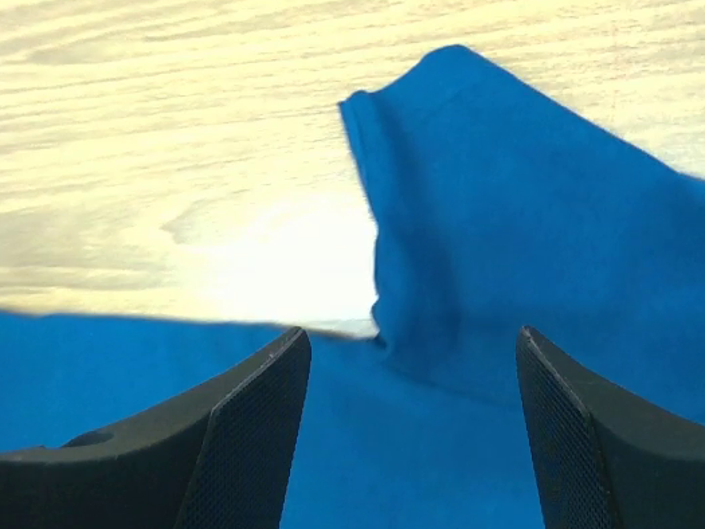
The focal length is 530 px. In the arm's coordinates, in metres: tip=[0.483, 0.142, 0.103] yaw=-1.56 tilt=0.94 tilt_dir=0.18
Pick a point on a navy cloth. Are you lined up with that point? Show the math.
Navy cloth: at (688, 287)
Where the gripper would land, going straight down: (456, 324)
Offset right in the picture: about 0.093 m
Offset up in the picture: about 0.015 m
Picture right, in the arm's axes = (cos(yaw), sin(yaw)) = (cos(-1.56), sin(-1.56)) = (0.011, -1.000)
Picture up, in the arm's axes = (-sin(yaw), cos(yaw)) = (1.000, 0.011)
Move = offset right * picture right + offset up * picture up = 0.093 * (0.011, -1.000) + 0.015 * (1.000, 0.011) = (0.016, -0.093) m
New position = tip + move = (0.483, 0.142) + (0.016, -0.093) = (0.499, 0.049) m
Length of the move = sqrt(0.016^2 + (-0.093)^2) = 0.094 m
Lined up (within 0.02 m)? 0.094 >= 0.02, so no
